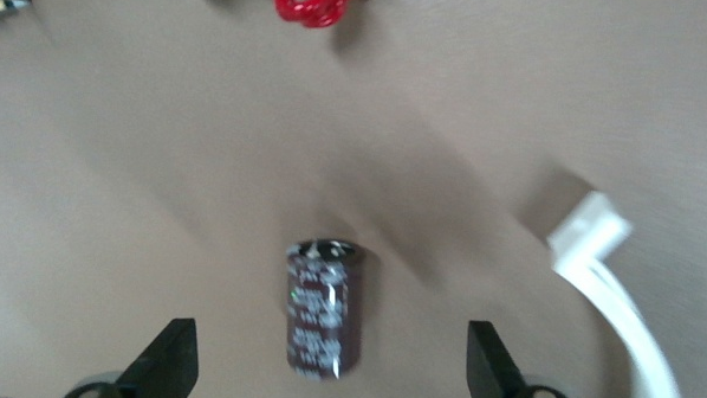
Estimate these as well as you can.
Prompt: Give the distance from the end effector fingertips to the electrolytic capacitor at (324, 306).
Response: 1.4 cm.

